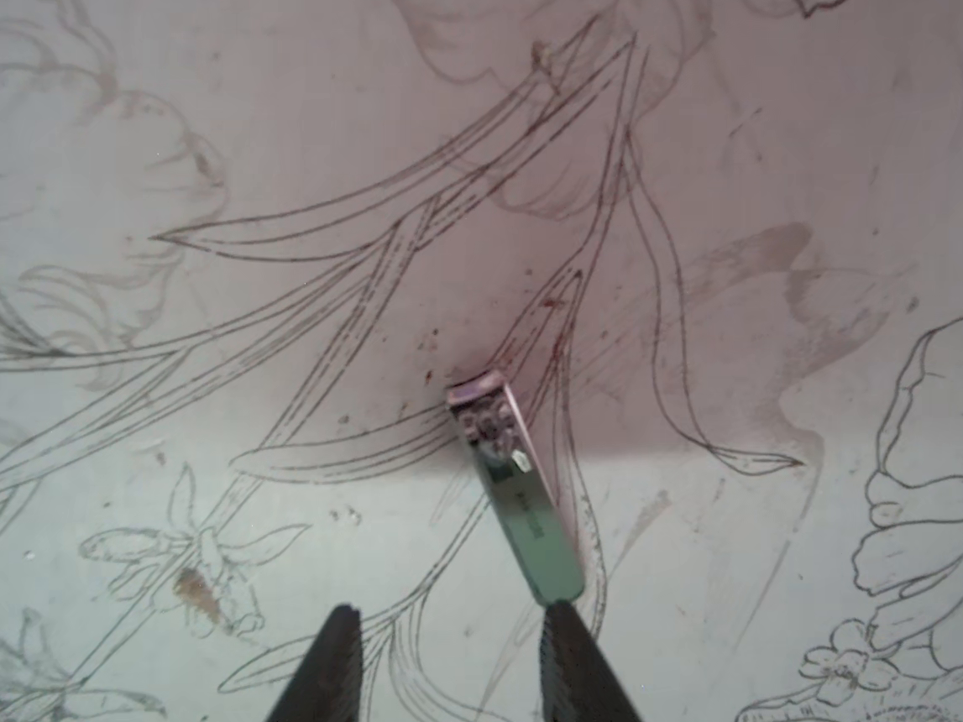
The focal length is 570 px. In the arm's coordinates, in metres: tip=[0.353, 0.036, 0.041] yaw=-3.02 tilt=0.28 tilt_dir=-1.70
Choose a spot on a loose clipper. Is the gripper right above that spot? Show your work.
Loose clipper: pixel (507, 486)
Spot straight below the gripper: (446, 534)
Error right in the image ≈ 0.013 m
Error up in the image ≈ 0.013 m
Image right, in the arm's axes = (cos(yaw), sin(yaw)) = (cos(-3.02), sin(-3.02)) = (-0.993, -0.121)
Image up, in the arm's axes = (-sin(yaw), cos(yaw)) = (0.121, -0.993)
Move = error right × image right + error up × image up = 0.013 × (-0.993, -0.121) + 0.013 × (0.121, -0.993) = (-0.011, -0.014) m
Target = tip + move = (0.353, 0.036) + (-0.011, -0.014) = (0.342, 0.022) m
Length of the move = √((-0.011)² + (-0.014)²) = 0.018 m
Lined up (within 0.02 m)? 0.018 < 0.02, so yes
